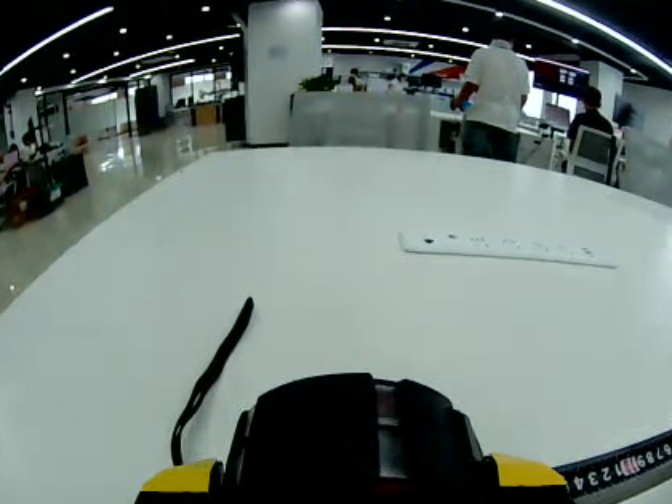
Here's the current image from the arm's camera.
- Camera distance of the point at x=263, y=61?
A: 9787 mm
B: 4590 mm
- B
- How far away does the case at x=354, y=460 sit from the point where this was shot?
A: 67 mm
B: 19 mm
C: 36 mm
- A
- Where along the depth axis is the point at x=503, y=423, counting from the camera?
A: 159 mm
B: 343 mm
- A
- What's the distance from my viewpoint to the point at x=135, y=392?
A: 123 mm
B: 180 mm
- B
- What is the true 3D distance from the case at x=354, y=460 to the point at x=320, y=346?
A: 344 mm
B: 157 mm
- B
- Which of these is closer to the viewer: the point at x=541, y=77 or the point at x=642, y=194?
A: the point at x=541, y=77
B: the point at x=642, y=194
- B
